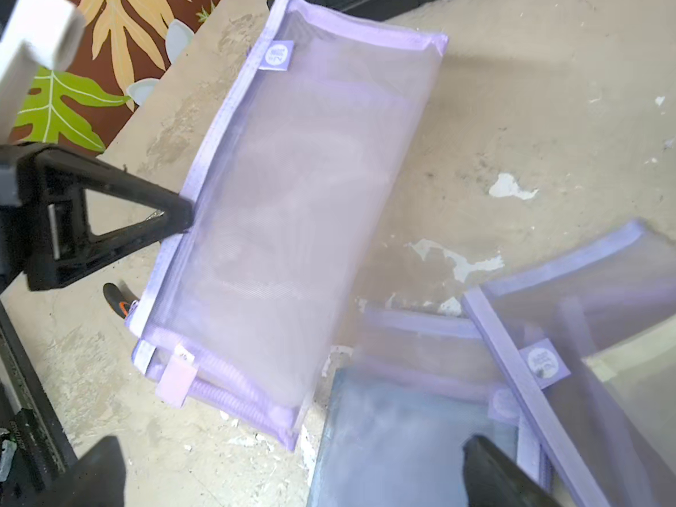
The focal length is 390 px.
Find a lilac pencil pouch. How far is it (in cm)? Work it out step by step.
Pixel: (233, 320)
Edge pixels: (204, 400), (351, 18)
Size in pixels = √((351 − 204)² + (400 − 18)²) = 409 px
Real size ≈ 23.4 cm
Depth = focal length × real size ÷ size in pixels = 390 × 23.4 ÷ 409 = 22.3 cm
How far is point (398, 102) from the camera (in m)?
0.23
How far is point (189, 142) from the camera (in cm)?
51.4
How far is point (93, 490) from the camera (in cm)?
8.1
